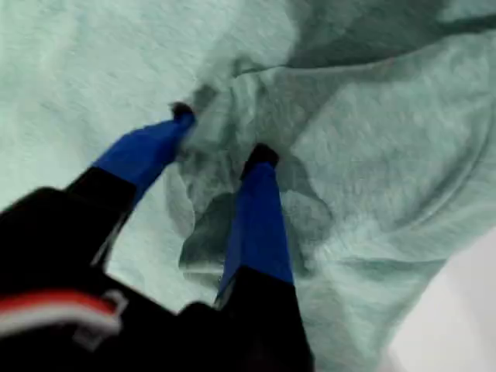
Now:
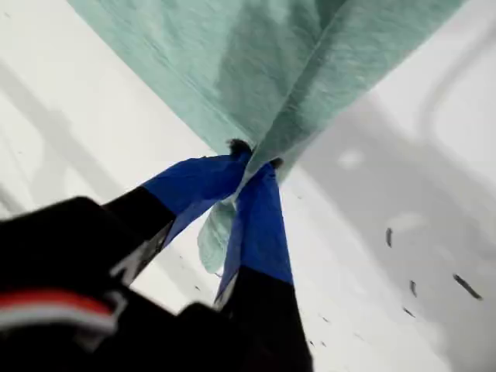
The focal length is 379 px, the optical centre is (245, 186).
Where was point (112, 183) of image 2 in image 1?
out of view
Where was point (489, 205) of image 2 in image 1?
out of view
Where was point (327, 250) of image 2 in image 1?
out of view
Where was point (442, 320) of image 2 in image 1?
out of view
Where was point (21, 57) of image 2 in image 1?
out of view
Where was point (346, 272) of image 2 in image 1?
out of view
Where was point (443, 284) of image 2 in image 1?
out of view
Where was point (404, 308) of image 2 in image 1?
out of view
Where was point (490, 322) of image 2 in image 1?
out of view
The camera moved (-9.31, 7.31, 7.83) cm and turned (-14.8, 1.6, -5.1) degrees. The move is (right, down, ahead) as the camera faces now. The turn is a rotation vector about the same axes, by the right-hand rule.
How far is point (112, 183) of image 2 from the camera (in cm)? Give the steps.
Match in image 1: out of view, so can't triangulate
Depth by eye ≈ 27.3 cm
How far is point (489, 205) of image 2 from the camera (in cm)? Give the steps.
Match in image 1: out of view, so can't triangulate
Depth by eye ≈ 15.7 cm
